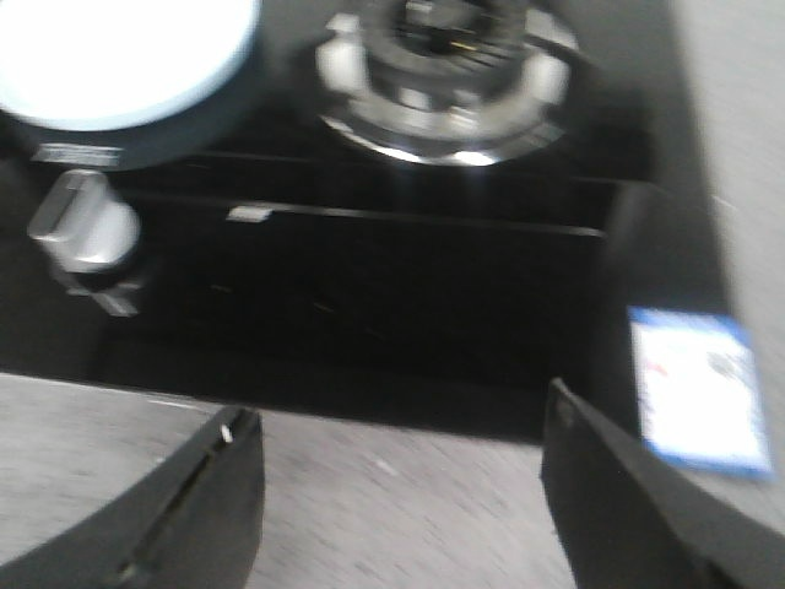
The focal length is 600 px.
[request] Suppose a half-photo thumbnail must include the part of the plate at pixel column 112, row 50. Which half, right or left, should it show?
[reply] left
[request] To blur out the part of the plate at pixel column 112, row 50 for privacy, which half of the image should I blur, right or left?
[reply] left
